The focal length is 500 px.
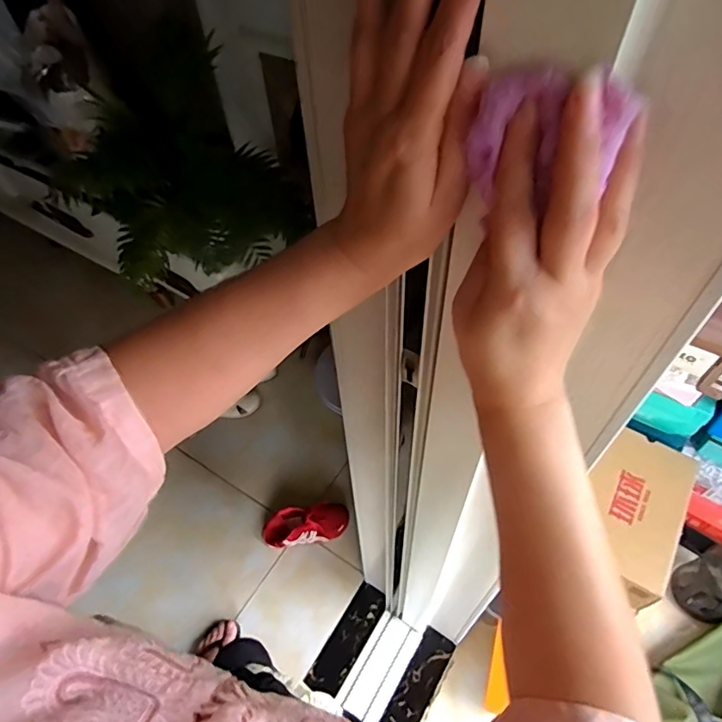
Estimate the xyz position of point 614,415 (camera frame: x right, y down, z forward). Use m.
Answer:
(0.184, 0.040, 0.365)

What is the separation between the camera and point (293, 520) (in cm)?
135.7

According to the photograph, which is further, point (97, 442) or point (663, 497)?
point (663, 497)

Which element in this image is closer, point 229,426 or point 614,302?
point 614,302

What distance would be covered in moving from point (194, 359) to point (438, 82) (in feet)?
0.667

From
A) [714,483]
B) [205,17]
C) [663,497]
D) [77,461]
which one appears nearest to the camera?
[77,461]

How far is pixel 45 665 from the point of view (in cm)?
22.6

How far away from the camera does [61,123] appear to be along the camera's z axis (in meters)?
1.393

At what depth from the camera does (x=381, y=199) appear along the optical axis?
0.266 meters

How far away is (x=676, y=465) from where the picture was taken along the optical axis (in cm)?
100.4

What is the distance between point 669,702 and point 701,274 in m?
1.208

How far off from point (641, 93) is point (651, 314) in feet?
0.432

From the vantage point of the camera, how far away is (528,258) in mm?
241

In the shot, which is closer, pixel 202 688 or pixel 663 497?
pixel 202 688

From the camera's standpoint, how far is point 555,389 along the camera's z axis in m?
0.292

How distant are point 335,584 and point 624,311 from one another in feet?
3.886

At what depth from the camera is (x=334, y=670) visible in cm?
119.2

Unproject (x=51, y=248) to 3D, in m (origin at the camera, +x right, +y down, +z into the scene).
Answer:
(-1.297, -0.470, 2.101)

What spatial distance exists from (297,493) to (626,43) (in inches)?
55.54

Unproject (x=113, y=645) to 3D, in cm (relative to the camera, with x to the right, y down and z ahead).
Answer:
(-13.1, 15.0, 26.6)

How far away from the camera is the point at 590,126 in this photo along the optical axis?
20.2 cm

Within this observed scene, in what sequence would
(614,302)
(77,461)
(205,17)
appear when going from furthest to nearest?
(205,17) → (614,302) → (77,461)

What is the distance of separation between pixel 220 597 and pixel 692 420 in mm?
1166
